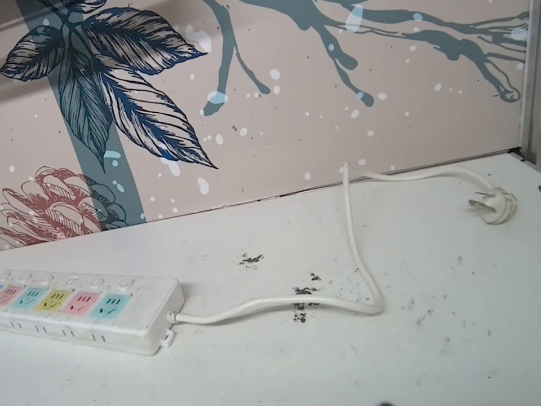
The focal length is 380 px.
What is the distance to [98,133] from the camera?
573 mm

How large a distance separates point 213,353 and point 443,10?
478 millimetres

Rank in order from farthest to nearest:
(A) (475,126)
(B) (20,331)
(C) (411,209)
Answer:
(A) (475,126) > (C) (411,209) > (B) (20,331)

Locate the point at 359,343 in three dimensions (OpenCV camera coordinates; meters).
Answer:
(0.068, 0.107, 0.336)

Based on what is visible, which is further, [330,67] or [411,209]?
[330,67]

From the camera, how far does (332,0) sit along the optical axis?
525 millimetres

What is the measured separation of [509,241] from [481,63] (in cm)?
25.2

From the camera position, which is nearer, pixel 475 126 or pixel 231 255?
pixel 231 255

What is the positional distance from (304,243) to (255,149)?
188 millimetres

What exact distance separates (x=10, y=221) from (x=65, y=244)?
15.6 centimetres

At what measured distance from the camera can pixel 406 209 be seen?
1.625ft

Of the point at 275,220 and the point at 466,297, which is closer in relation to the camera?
the point at 466,297

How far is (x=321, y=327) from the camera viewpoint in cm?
35.4

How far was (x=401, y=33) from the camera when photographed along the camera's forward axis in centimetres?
54.6

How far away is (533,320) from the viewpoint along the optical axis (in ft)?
1.107

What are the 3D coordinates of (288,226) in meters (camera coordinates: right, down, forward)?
(0.017, 0.028, 0.504)

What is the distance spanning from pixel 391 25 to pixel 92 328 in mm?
501

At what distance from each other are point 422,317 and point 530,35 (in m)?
0.390

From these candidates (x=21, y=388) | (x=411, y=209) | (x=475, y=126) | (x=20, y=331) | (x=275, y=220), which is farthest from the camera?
(x=475, y=126)

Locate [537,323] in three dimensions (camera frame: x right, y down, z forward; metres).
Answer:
(0.189, 0.084, 0.334)

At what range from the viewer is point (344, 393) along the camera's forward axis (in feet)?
0.972

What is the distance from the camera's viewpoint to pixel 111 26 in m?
0.514

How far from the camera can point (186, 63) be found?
1.780ft
